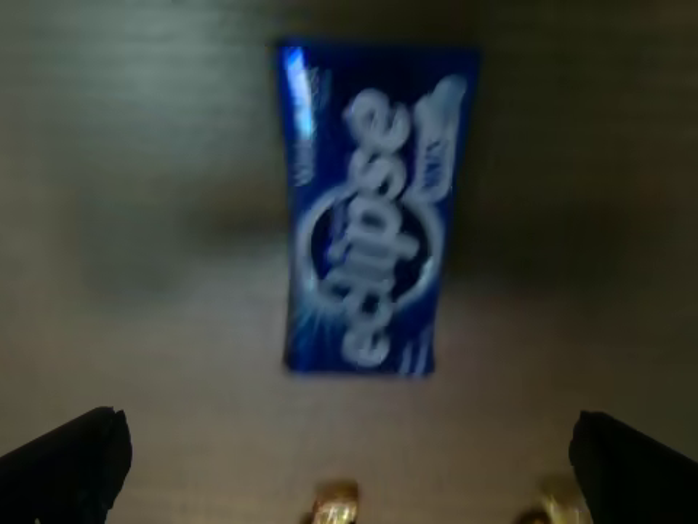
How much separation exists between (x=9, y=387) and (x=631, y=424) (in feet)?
0.650

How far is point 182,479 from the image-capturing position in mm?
162

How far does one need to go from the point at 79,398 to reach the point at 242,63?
112 millimetres

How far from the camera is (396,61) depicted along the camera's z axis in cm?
8.6

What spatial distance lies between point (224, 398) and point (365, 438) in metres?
0.048

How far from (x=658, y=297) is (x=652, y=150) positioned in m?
0.044

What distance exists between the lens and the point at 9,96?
0.109m

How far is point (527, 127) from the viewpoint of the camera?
4.49 inches

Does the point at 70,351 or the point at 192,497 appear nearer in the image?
the point at 70,351

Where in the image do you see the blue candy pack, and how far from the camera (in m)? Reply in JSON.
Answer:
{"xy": [370, 211], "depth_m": 0.096}

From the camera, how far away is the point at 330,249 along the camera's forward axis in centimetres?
9.9

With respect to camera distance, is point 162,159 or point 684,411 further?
point 684,411

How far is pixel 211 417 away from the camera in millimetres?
151

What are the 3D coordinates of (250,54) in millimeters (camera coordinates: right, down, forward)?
(-22, -46, 106)

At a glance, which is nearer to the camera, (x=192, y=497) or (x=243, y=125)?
(x=243, y=125)

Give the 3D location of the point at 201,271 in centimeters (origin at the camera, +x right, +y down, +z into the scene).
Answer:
(-4.0, 0.3, 12.9)

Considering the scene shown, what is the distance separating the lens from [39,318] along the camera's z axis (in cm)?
13.4

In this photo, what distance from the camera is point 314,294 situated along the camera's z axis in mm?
104
